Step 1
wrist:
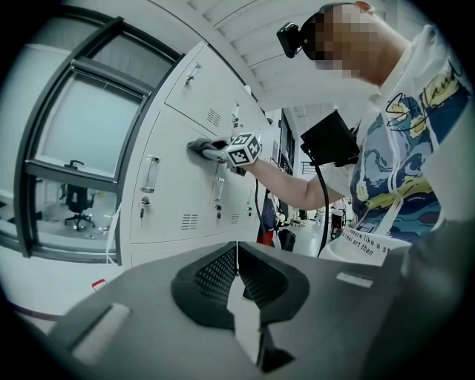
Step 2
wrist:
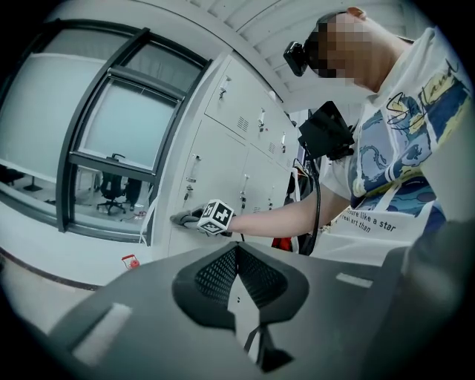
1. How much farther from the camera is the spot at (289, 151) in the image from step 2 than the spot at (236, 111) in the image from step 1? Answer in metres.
0.340 m
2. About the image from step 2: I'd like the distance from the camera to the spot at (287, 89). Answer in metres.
1.481 m
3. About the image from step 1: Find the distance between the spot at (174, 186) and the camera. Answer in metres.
0.347 m
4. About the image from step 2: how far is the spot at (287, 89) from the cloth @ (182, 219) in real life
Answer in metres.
2.390 m
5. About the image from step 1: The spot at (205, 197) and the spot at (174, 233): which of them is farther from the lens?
The spot at (205, 197)
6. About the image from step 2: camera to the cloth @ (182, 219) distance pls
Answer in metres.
0.382 m
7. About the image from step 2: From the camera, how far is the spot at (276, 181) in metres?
0.814 m
